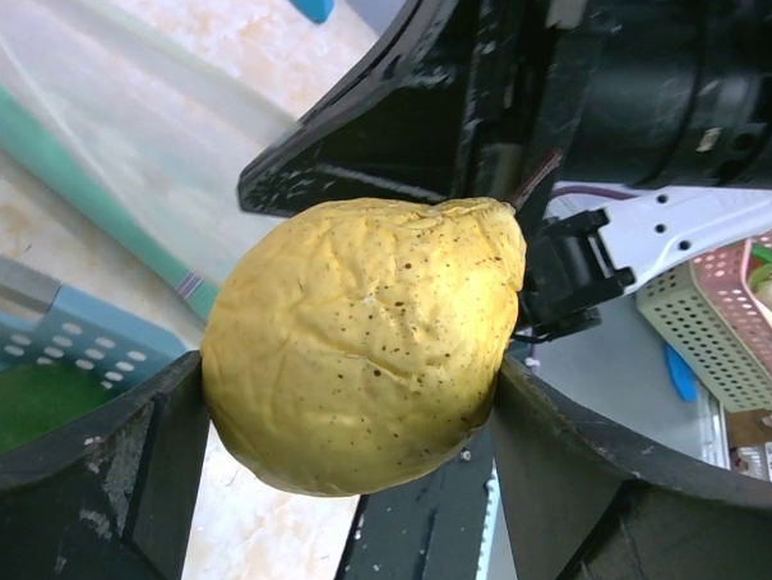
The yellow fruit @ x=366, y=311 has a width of 68 millimetres.
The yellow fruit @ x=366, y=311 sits 110 millimetres from the camera.
